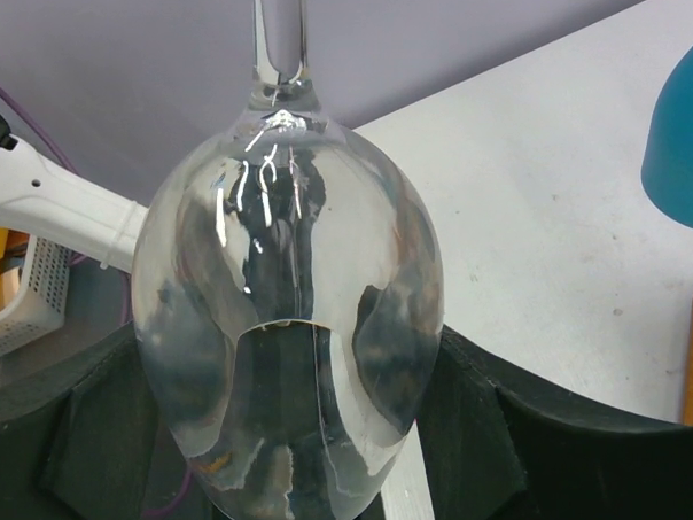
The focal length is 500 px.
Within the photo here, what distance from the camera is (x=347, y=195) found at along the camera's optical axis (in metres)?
0.089

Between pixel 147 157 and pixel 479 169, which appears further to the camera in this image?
pixel 147 157

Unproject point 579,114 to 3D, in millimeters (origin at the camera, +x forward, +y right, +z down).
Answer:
(575, 256, -161)

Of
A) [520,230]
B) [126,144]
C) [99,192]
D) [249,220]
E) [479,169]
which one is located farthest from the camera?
[126,144]

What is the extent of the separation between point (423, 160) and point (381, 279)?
21.65 inches

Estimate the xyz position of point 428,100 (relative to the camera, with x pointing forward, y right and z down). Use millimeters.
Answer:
(677, 107, -213)

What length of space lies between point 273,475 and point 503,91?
0.626 meters

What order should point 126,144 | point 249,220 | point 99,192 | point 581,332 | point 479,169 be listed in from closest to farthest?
1. point 249,220
2. point 99,192
3. point 581,332
4. point 479,169
5. point 126,144

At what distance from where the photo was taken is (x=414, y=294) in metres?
0.100

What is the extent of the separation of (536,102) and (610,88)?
7.6cm

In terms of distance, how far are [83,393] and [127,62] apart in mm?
595

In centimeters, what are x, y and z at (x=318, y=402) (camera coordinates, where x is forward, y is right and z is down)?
(9.5, -0.6, 2.7)

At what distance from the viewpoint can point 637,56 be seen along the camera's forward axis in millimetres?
588

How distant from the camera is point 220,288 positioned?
8.9 centimetres

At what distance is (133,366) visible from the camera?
108 millimetres

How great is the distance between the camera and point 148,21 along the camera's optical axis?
1.771 feet

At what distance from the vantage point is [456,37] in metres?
0.636

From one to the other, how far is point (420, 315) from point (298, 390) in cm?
2.9

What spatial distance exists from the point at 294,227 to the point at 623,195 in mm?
506

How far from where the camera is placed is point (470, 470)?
0.099 metres

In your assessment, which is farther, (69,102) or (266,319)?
(69,102)

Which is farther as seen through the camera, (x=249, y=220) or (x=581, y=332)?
(x=581, y=332)

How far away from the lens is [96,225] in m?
0.386
